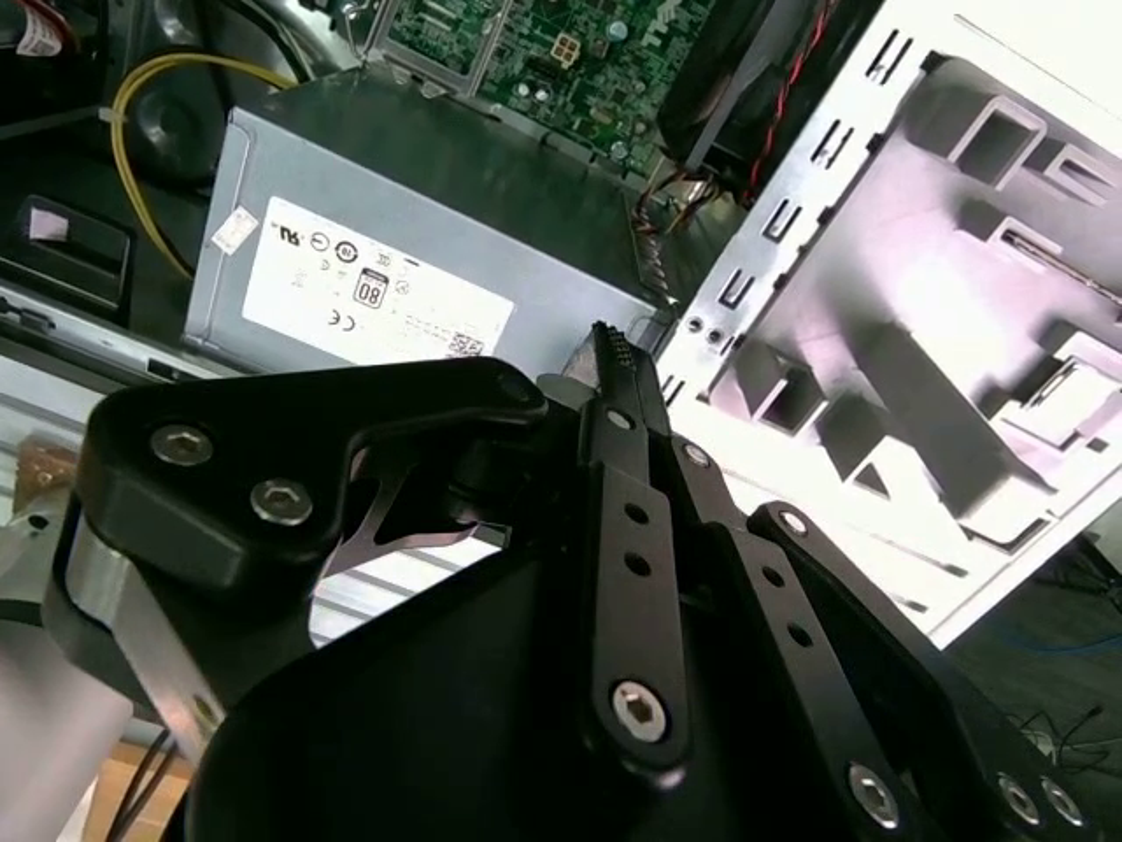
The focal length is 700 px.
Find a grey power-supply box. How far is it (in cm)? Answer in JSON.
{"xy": [388, 227], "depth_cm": 20.5}
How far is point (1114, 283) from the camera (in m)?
0.360
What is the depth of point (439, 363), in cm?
11.6
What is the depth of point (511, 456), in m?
0.116
